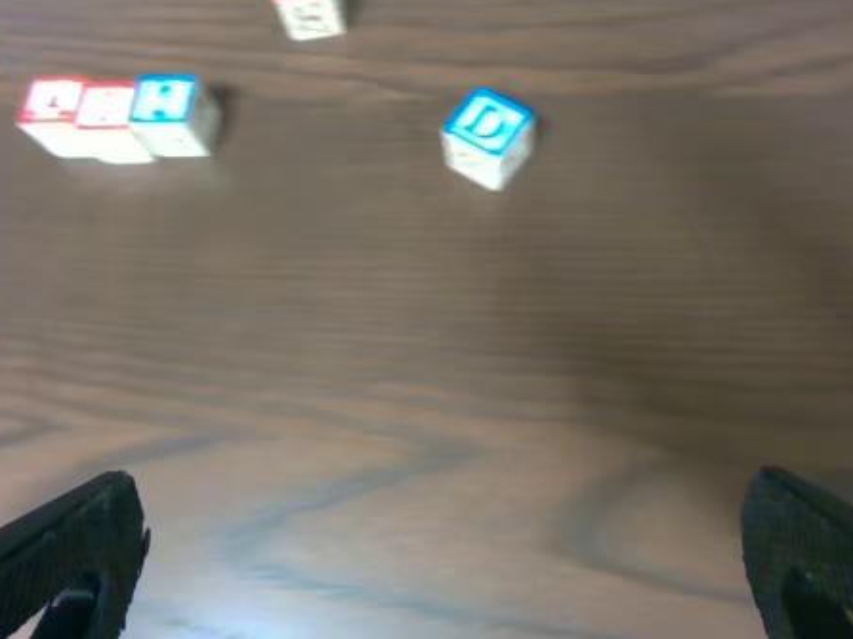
How does the arm need to move the fingertips, in the gripper frame, to reach the block at <491, 124>?
Answer: Roughly 25 mm to the right, 24 mm up and 217 mm forward.
wrist cam: the plain cube at <54, 92> above or below the jaws' center line, how far
Answer: Around 34 mm up, I think.
State whether the plain cube at <54, 92> appears left or right of the gripper.
Answer: Left, I think.
Is the plain cube at <54, 92> beyond where the jaws end up after a 170 mm advance along their pointing direction?
Answer: yes
